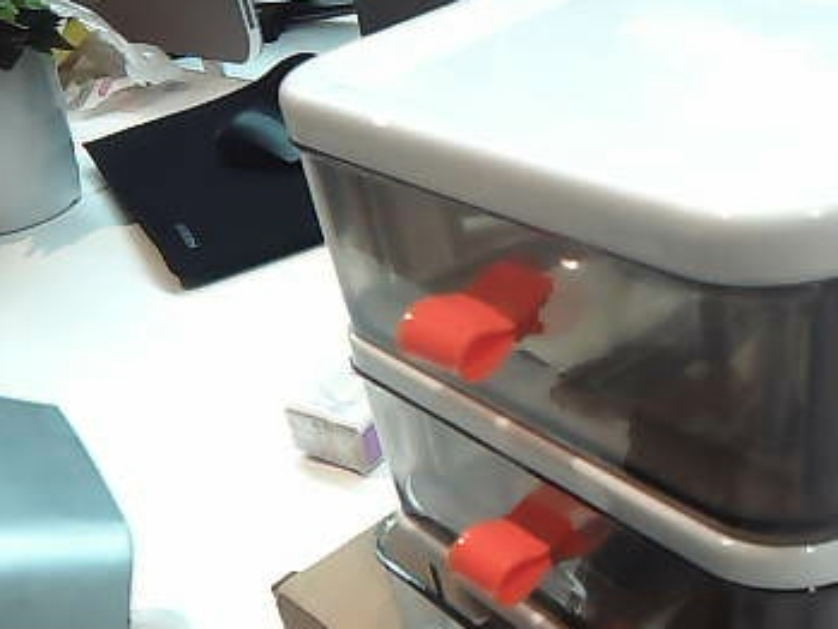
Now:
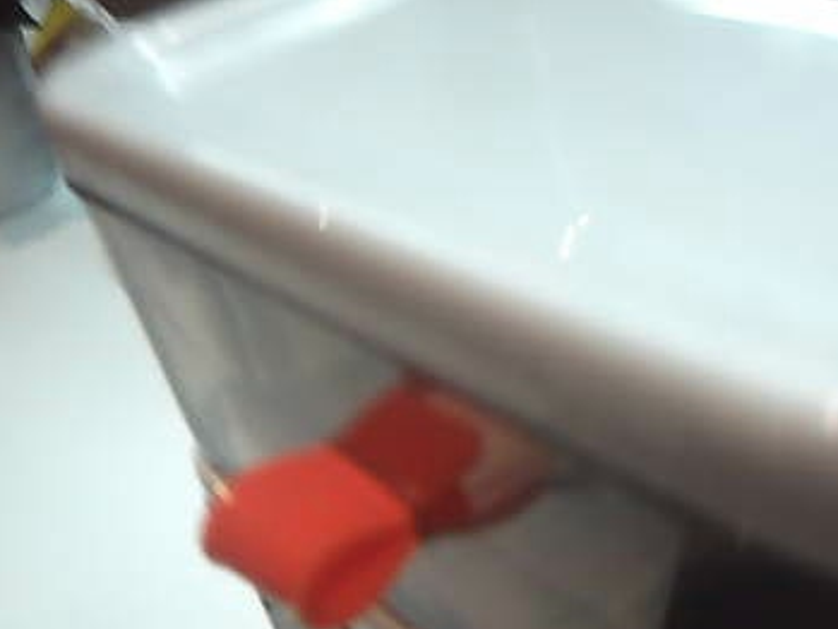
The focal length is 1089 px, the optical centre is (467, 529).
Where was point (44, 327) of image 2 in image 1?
[87, 320]
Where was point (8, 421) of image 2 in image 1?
[64, 399]
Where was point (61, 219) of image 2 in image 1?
[91, 226]
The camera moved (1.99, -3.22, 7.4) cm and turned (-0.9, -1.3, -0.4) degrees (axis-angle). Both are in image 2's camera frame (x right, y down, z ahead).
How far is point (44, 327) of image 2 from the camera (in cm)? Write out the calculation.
Match in image 1: (87, 320)
Lens distortion: small
With the camera's turn undone = (87, 320) rotated by (0.9, 1.3, 0.4) degrees = (115, 301)
Disparity in x = 115 - 44 = 71 px
Pixels from centre = 115 - 467 = -352 px
Depth = (focal length × move right - pixels from centre × move ahead) / disparity = (1089 × 1.99 - (-352) × 7.4) / 71 = (2167.11 - (-2604.8)) / 71 = 4771.91 / 71 = 67.2 cm
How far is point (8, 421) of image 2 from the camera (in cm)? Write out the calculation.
Match in image 1: (64, 399)
Lens distortion: small
With the camera's turn undone = (64, 399) rotated by (0.9, 1.3, 0.4) degrees = (92, 380)
Disparity in x = 92 - 8 = 84 px
Pixels from centre = 92 - 467 = -375 px
Depth = (focal length × move right - pixels from centre × move ahead) / disparity = (1089 × 1.99 - (-375) × 7.4) / 84 = (2167.11 - (-2775)) / 84 = 4942.11 / 84 = 58.8 cm
